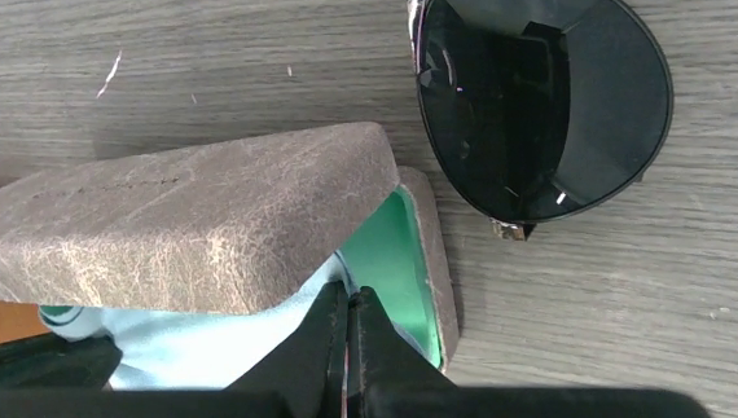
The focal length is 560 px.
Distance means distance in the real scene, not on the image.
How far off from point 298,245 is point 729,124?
0.102 metres

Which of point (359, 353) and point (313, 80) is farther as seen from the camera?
point (313, 80)

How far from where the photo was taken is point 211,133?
20.0 cm

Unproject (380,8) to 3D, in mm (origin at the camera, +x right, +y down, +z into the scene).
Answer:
(3, -55, 156)

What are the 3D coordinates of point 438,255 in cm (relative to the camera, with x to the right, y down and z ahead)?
(2.0, 1.4, 16.6)

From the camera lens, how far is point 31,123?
0.245 meters

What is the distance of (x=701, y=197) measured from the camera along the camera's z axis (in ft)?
0.448

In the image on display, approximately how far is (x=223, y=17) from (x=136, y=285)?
103 mm

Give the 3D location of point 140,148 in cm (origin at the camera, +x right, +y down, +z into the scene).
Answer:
(-9.0, -2.4, 21.9)

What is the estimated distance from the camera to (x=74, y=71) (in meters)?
0.221

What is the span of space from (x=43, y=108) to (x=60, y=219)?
0.410ft

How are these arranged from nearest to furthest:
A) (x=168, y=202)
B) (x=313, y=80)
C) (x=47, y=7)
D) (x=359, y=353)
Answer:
(x=359, y=353) → (x=168, y=202) → (x=313, y=80) → (x=47, y=7)

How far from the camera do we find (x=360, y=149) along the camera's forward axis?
0.427 feet

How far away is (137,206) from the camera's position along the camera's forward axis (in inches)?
5.13

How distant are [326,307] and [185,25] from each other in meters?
0.118

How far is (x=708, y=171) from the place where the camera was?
0.134 m

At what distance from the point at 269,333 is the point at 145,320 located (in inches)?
1.85

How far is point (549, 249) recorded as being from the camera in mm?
158

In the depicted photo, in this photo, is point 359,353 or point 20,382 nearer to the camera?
point 359,353

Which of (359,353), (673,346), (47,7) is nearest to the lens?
(359,353)

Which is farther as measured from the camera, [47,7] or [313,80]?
[47,7]

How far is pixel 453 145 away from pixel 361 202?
0.096ft

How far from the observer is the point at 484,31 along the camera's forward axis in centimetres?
12.8
